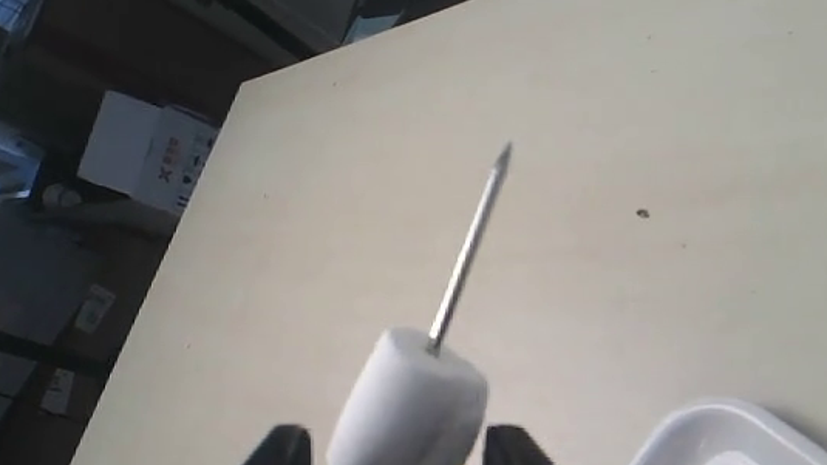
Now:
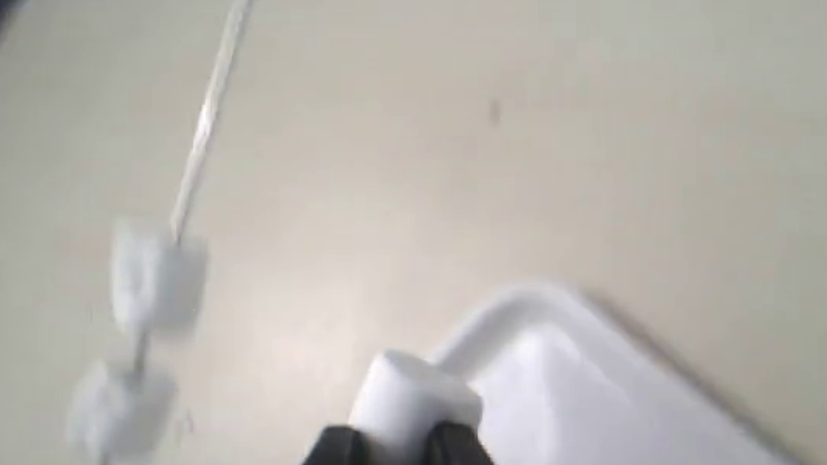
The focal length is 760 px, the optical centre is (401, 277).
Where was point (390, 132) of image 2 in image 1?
[535, 203]
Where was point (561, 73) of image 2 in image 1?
[710, 118]
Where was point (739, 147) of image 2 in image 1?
out of view
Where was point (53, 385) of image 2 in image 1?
out of view
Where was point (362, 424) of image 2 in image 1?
moved
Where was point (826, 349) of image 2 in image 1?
out of view
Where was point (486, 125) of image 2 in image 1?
[634, 182]
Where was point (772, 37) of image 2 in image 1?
out of view
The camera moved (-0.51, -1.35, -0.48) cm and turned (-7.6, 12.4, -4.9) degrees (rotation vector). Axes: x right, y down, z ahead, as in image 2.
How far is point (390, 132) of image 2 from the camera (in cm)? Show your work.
In image 1: (535, 203)
Lens distortion: small
With the camera's turn undone = (535, 203) rotated by (7.6, -12.4, 4.9) degrees = (380, 106)
Disparity in y = 106 - 132 = -26 px
Pixels from centre = 106 - 277 = -171 px
Depth = (focal length * move down - pixels from centre * move ahead) / disparity = (760 * (-1.35) - (-171) * (-0.48)) / (-26) = (-1026 - 82.08) / (-26) = -1108.08 / (-26) = 42.6 cm
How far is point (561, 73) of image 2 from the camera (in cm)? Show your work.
In image 1: (710, 118)
Lens distortion: small
With the camera's turn undone = (710, 118) rotated by (7.6, -12.4, 4.9) degrees = (554, 43)
Disparity in y = 43 - 73 = -30 px
Pixels from centre = 43 - 277 = -234 px
Depth = (focal length * move down - pixels from centre * move ahead) / disparity = (760 * (-1.35) - (-234) * (-0.48)) / (-30) = (-1026 - 112.32) / (-30) = -1138.32 / (-30) = 37.9 cm
